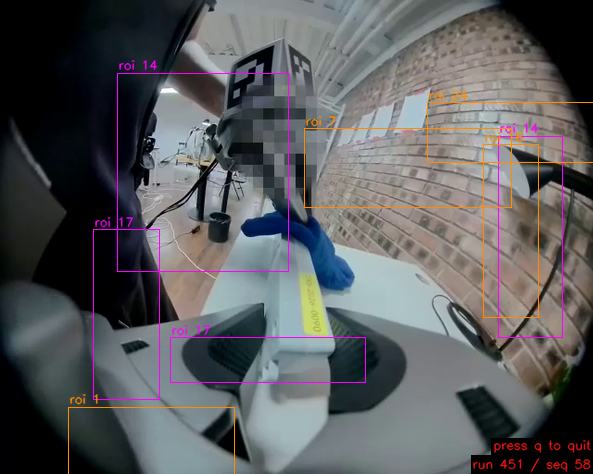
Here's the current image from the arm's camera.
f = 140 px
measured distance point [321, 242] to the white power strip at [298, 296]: 8.0 cm
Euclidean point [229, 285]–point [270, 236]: 13.8 cm
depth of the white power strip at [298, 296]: 10.2 cm
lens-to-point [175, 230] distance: 122.6 cm
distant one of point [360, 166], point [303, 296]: Point [360, 166]
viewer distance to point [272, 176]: 12.4 cm
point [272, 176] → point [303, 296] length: 10.8 cm
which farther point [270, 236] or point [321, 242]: Point [270, 236]
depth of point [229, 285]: 13.9 cm
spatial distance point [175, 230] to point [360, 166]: 185.3 cm
